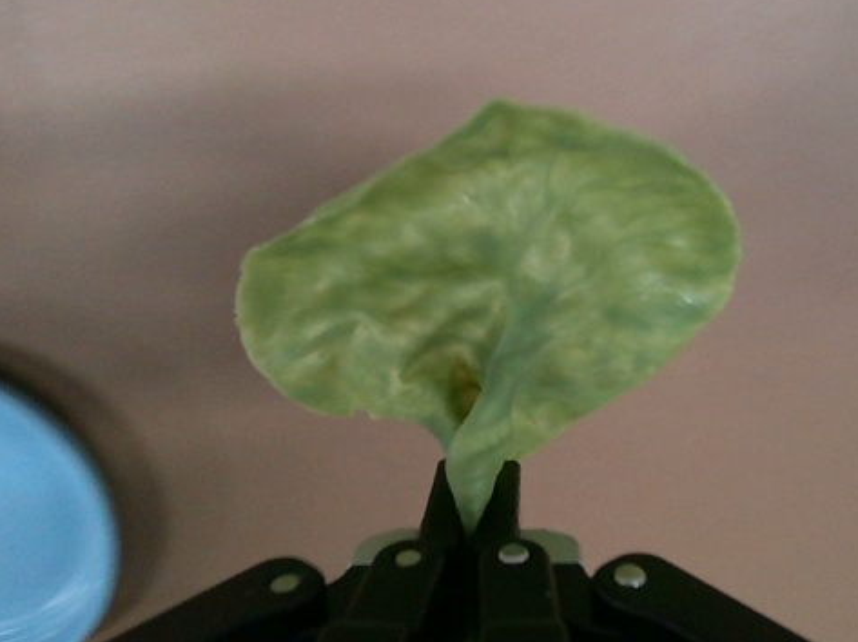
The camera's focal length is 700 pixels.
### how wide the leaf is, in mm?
88 mm

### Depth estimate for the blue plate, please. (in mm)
368 mm

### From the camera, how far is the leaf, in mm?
147 mm

